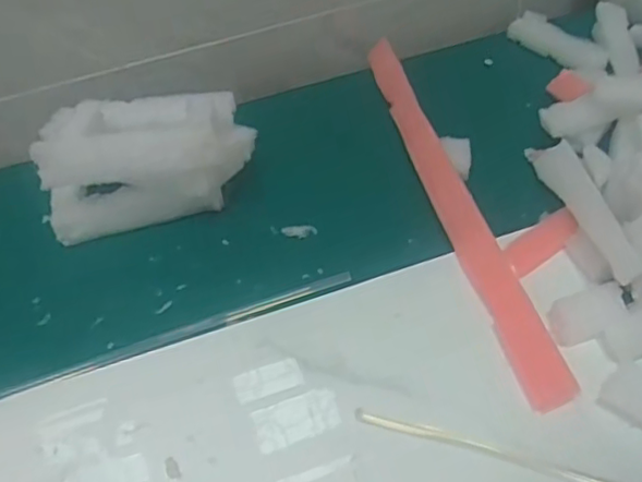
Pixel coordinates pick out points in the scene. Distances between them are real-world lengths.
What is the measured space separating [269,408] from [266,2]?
1.348 feet

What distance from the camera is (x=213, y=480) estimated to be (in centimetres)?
41.6

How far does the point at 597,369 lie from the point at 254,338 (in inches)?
9.26

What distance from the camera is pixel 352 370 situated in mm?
456

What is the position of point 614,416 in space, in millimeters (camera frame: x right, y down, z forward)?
(182, 109, 409)

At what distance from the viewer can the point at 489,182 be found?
593 millimetres

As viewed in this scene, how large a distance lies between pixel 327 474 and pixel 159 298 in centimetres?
20.4

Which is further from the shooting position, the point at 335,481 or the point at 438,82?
the point at 438,82

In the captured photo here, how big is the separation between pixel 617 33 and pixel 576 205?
0.28 metres

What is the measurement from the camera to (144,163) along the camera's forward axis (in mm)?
520

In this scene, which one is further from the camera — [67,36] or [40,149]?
[67,36]

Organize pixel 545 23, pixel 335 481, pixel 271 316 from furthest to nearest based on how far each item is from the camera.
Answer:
pixel 545 23, pixel 271 316, pixel 335 481

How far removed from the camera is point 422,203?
556 mm

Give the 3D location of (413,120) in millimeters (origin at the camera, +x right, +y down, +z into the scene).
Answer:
(85, -110, 613)

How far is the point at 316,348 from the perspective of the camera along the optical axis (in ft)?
1.54

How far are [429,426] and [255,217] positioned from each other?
241 millimetres

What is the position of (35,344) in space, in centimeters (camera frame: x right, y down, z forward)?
(-21.2, 7.7, 51.5)

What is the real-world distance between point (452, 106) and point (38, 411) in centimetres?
45.9

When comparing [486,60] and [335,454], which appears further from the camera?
[486,60]

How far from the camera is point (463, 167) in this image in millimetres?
568

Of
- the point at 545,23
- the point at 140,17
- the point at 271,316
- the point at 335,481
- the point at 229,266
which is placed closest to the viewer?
the point at 335,481

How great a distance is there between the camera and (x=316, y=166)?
60.6 cm

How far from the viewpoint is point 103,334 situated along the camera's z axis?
1.679 feet
